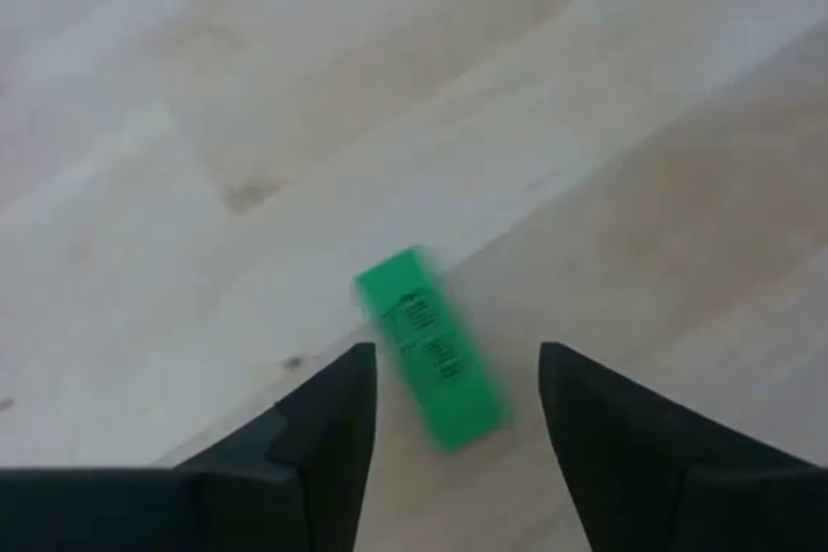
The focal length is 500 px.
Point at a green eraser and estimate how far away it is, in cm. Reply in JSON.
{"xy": [431, 351], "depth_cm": 12.3}
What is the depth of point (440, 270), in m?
0.133
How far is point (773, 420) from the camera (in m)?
0.118
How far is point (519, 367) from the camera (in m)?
0.126
